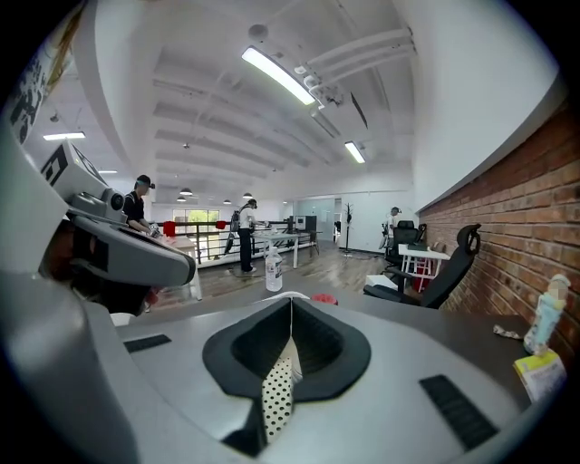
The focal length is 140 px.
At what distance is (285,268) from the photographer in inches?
120.76

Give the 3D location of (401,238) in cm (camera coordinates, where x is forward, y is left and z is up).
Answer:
(234.2, -222.2, -16.4)

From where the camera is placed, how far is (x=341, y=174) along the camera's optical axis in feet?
15.904

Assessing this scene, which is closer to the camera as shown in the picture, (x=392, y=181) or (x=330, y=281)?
(x=330, y=281)

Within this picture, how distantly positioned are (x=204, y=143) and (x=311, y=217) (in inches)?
166.70

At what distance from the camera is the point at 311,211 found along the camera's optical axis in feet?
18.865

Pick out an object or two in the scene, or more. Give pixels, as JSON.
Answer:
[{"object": "cap", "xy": [323, 298]}]

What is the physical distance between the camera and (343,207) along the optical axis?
4.865 m

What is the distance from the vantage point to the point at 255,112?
2.455m

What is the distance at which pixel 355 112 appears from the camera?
5.345ft

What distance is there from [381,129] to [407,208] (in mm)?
2480

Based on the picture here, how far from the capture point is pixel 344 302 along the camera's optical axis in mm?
491

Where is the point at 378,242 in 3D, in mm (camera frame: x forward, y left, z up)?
(4103, -2856, -389)

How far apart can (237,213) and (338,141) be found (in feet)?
11.554

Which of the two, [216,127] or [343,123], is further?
[216,127]

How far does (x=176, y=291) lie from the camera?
1.619m

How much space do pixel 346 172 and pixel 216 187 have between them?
5613 millimetres

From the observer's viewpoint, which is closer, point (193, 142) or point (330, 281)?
point (330, 281)
